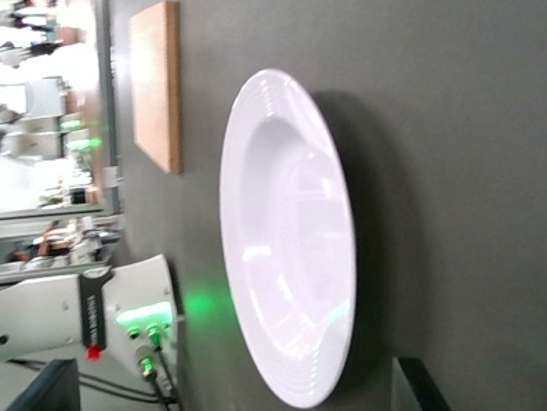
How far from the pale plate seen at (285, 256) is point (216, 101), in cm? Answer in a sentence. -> The pale plate seen at (285, 256) lies at a distance from point (216, 101) of about 23.3 centimeters.
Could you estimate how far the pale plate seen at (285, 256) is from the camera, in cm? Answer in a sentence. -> The camera sees the pale plate seen at (285, 256) at a depth of 40.2 centimeters.
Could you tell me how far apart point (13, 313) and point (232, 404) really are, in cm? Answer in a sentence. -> The distance separating point (13, 313) and point (232, 404) is roughly 38.2 centimeters.
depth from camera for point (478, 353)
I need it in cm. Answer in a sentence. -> From where the picture was taken, point (478, 353) is about 23.6 centimeters away.
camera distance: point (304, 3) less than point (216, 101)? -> yes
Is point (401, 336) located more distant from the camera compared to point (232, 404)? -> no
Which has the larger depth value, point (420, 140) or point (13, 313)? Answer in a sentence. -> Of point (420, 140) and point (13, 313), the camera is farther from point (13, 313).
